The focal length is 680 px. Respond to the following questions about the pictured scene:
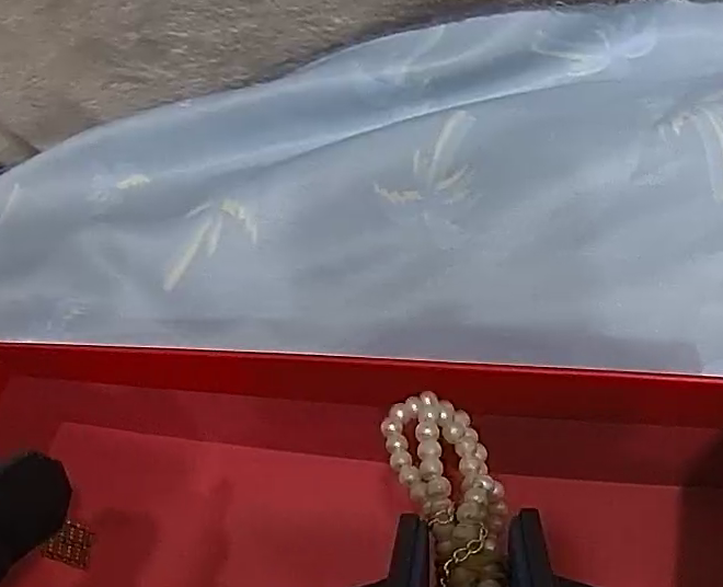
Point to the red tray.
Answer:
[355,370]

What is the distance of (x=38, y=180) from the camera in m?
0.34

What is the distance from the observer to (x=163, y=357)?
0.606 ft

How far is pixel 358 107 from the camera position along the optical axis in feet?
0.86

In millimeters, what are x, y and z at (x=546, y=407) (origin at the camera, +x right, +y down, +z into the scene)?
(42, 26, 148)

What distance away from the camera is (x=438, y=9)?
26.6 cm

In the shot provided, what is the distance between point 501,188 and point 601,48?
0.08 m

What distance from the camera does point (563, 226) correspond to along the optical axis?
0.19 metres

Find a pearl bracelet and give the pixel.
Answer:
(450, 450)

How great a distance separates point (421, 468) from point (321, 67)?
205 millimetres

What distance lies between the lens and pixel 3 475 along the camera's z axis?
0.374 ft

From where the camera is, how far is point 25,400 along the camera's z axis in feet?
0.74

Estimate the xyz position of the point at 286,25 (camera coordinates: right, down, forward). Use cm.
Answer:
(-3.6, -12.0, 28.8)

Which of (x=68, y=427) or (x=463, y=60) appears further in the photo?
(x=463, y=60)

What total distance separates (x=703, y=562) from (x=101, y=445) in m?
0.19

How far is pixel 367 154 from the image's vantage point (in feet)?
0.80

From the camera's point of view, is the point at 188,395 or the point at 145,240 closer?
the point at 188,395

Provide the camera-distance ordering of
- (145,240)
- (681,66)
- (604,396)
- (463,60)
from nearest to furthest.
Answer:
(604,396)
(681,66)
(463,60)
(145,240)

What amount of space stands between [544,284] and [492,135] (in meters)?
0.07
